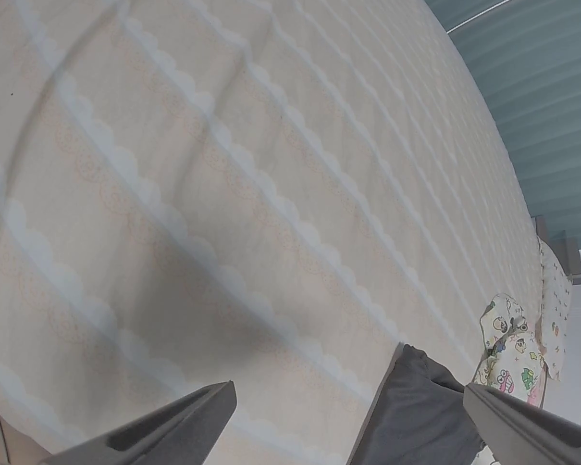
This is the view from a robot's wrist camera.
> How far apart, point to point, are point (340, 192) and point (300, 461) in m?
roughly 0.257m
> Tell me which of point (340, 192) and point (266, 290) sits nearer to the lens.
point (266, 290)
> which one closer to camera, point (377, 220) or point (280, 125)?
point (280, 125)
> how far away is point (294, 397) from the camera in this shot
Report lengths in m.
roughly 0.177m
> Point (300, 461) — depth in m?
roughly 0.161m
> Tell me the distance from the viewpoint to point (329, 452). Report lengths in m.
roughly 0.175m
